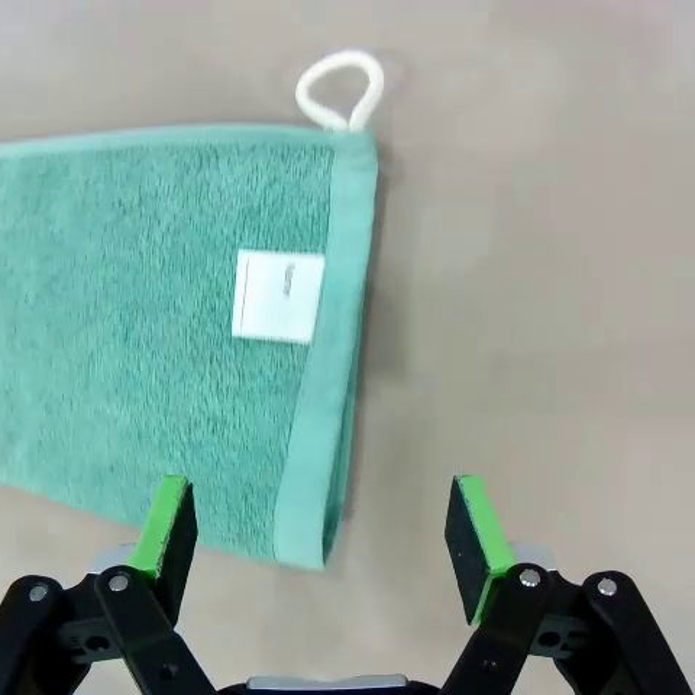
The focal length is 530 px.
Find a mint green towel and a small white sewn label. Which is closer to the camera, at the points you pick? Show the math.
Mint green towel: at (39, 339), depth ~ 23.5 cm
Small white sewn label: at (278, 285), depth ~ 20.4 cm
Depths: 20.4 < 23.5
Closer: small white sewn label
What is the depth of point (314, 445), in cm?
20.5
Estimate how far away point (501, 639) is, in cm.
7.8
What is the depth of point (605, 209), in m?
0.17
